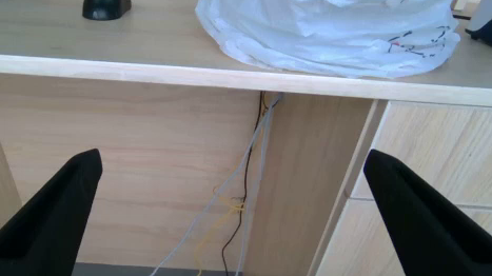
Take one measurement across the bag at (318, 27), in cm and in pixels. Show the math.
Actual span: about 23.8 cm
Edge pixels: (204, 27), (455, 27)
Span in pixels = 455 - 204 = 251 px
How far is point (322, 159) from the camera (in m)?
0.48
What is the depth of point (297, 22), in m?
0.27
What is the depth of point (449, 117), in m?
0.34
